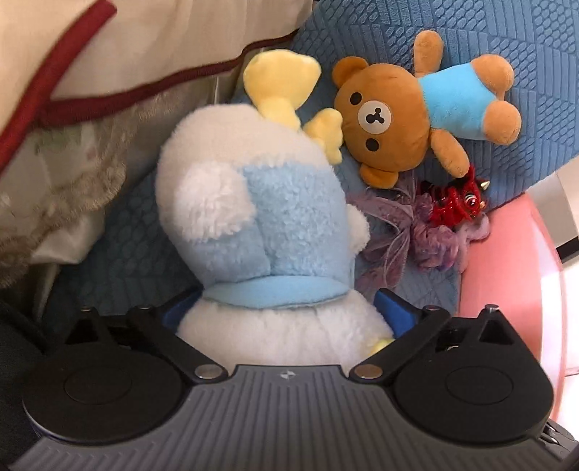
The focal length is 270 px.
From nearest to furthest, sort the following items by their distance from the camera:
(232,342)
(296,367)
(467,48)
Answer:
(296,367) → (232,342) → (467,48)

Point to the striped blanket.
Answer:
(108, 54)

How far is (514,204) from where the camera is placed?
0.985 feet

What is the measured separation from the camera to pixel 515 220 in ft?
0.949

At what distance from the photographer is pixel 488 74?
0.619 ft

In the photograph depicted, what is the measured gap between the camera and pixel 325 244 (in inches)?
4.33

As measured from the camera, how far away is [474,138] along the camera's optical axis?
0.769 ft

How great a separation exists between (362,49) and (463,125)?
15.0cm

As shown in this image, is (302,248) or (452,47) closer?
(302,248)

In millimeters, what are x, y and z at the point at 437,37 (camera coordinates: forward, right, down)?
(209, 154, -209)

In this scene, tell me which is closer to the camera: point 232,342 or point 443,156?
point 232,342

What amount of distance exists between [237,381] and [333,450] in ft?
0.096

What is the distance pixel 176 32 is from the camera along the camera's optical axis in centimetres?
11.9

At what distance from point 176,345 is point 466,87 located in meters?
0.309

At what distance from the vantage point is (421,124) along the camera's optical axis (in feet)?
0.810

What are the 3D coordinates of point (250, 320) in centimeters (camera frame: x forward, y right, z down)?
(9.3, -1.6, 3.2)

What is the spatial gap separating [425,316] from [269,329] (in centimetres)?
5.8

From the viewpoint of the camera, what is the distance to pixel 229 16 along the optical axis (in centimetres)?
15.0

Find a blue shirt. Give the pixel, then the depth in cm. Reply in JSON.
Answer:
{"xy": [458, 101], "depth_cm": 21.7}
